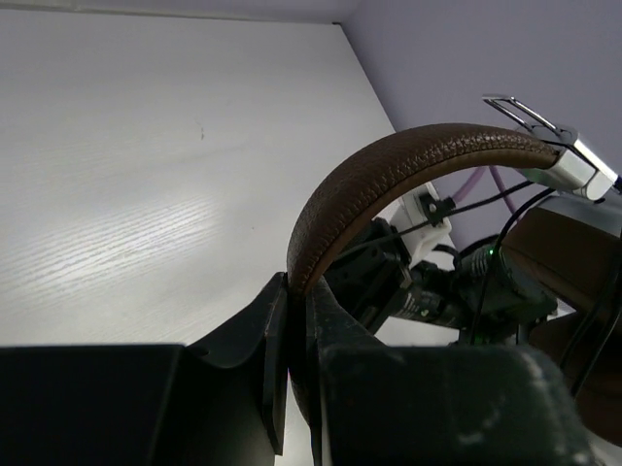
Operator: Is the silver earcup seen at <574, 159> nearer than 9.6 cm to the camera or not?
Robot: no
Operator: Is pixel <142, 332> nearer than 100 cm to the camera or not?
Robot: yes
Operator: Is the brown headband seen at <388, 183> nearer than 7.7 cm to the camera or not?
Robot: no
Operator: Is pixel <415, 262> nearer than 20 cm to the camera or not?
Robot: no
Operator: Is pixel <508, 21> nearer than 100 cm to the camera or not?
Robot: yes
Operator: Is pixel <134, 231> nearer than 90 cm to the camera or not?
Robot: yes
